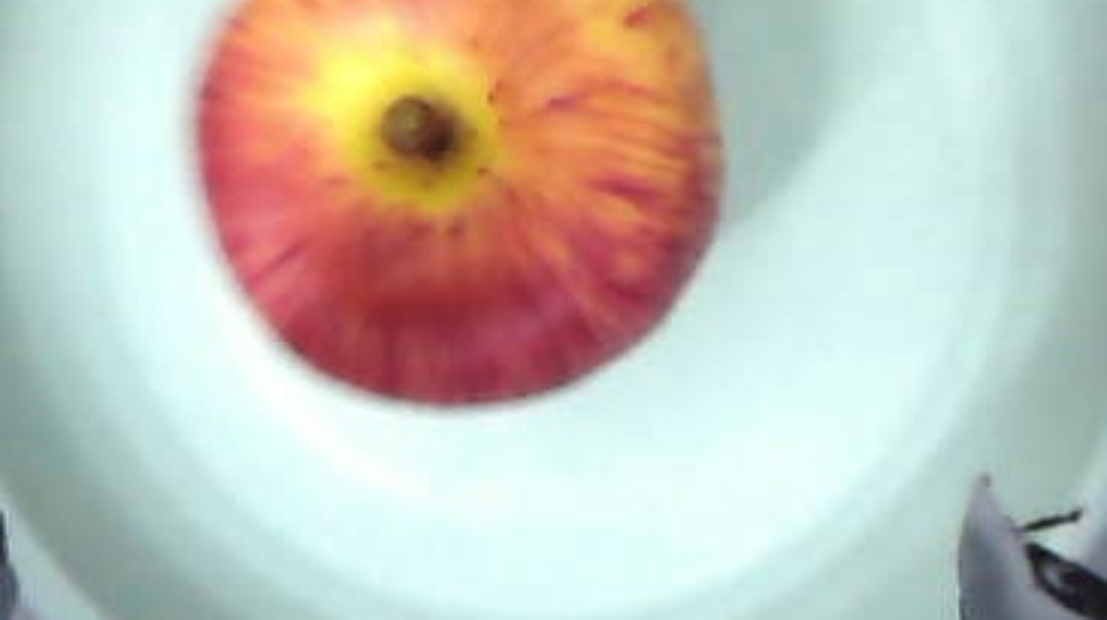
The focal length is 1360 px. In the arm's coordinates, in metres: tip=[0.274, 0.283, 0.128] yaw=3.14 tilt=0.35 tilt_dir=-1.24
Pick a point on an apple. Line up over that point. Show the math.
Apple: at (461, 128)
Spot straight below the gripper: (567, 414)
Offset right in the image ≈ -0.010 m
Offset up in the image ≈ 0.044 m
Image right, in the arm's axes = (cos(yaw), sin(yaw)) = (cos(3.14), sin(3.14)) = (-1.000, 0.002)
Image up, in the arm's axes = (-sin(yaw), cos(yaw)) = (-0.002, -1.000)
Move = offset right × image right + offset up × image up = -0.010 × (-1.000, 0.002) + 0.044 × (-0.002, -1.000) = (0.010, -0.044) m
New position = tip + move = (0.274, 0.283) + (0.010, -0.044) = (0.284, 0.239) m
Length of the move = √(0.010² + (-0.044)²) = 0.045 m
Lined up already (within 0.02 m)? 0.045 ≥ 0.02, so no
